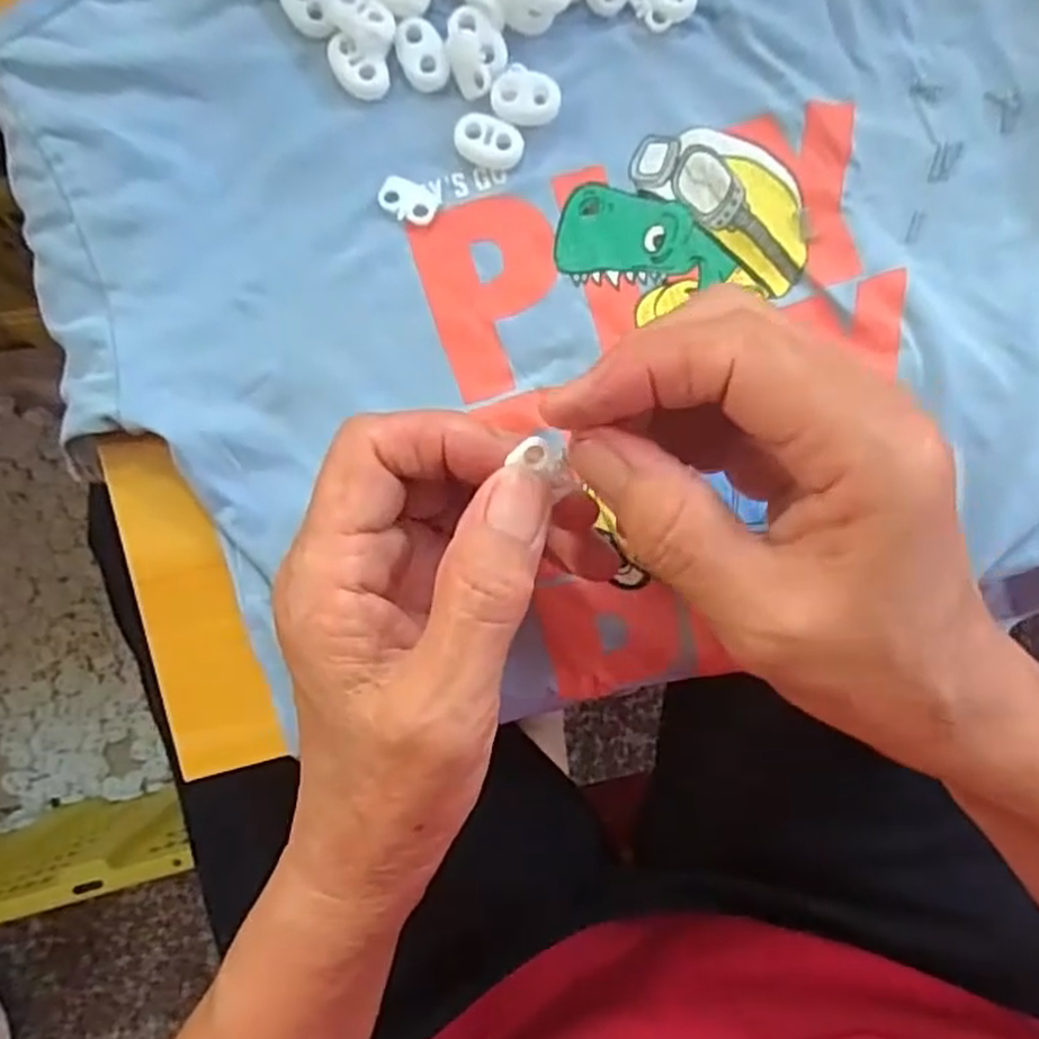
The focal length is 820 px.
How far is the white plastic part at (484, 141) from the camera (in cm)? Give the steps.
Edge pixels: (454, 141), (524, 142)
Real span ≈ 2.3 cm
Apparent span = √((524 - 454)² + (142 - 141)²) = 70 px
Distance = focal length · real span / apparent span = 820 · 2.3 / 70 = 26.9 cm
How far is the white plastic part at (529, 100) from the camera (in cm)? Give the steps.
Edge pixels: (489, 96), (560, 96)
Real span ≈ 2.3 cm
Apparent span = 560 - 489 = 71 px
Distance = focal length · real span / apparent span = 820 · 2.3 / 71 = 26.6 cm
